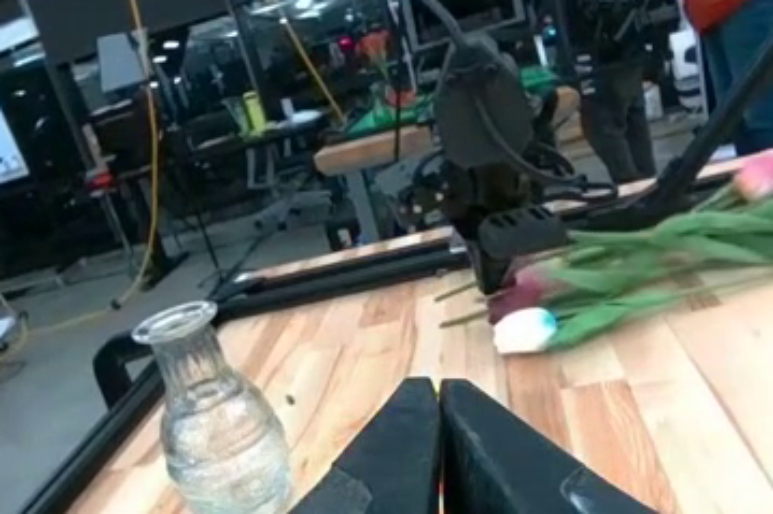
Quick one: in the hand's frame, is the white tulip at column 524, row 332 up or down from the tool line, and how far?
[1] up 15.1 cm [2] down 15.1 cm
2
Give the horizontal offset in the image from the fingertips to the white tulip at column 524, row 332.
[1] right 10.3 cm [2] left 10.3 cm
1
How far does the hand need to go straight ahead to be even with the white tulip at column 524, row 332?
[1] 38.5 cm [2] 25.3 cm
1
